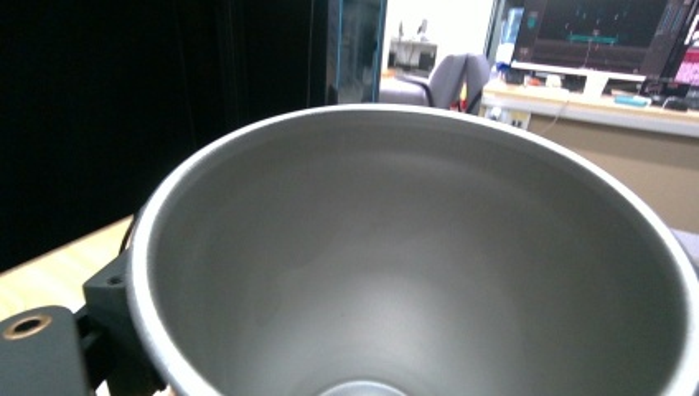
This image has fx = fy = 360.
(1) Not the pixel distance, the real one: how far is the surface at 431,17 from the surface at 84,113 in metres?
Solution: 4.73
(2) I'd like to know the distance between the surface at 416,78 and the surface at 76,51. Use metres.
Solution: 2.89
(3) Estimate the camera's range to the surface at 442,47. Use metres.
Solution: 4.90
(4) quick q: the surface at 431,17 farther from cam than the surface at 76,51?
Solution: Yep
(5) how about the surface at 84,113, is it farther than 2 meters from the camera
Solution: Nope
